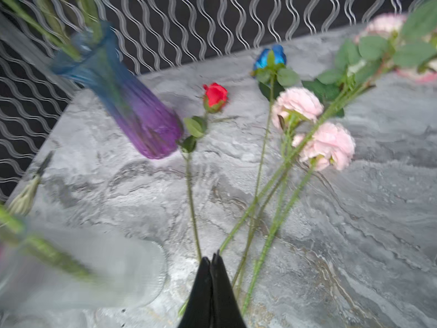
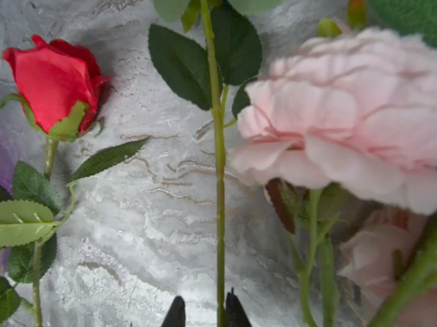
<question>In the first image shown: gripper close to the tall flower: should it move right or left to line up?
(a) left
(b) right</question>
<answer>b</answer>
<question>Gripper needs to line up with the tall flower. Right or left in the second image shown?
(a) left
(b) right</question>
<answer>b</answer>
